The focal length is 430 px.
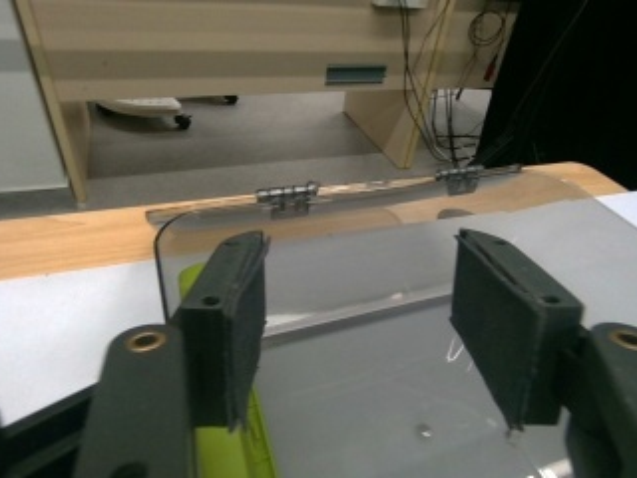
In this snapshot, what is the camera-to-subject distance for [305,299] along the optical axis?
285 mm

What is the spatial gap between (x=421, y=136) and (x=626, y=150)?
0.67 meters

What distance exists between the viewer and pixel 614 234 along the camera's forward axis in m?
0.23

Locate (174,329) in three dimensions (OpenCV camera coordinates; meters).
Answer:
(-0.023, 0.014, 0.069)

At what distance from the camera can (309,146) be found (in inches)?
71.45

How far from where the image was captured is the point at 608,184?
507 millimetres

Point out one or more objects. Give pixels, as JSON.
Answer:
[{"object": "case", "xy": [223, 449]}]

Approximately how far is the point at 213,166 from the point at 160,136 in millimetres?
326

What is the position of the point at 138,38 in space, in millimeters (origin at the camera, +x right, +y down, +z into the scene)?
(-481, -534, 1138)

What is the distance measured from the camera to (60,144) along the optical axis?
1226mm

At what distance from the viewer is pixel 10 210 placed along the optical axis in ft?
4.08

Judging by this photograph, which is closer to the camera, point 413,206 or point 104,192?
point 413,206

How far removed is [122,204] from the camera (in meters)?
1.37

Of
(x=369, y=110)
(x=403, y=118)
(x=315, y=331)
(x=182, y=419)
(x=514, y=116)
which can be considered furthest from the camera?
(x=369, y=110)

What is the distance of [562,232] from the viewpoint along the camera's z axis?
0.841 feet

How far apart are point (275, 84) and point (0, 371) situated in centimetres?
125.9

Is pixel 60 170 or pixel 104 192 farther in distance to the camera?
pixel 104 192

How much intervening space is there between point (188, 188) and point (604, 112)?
4.509 feet
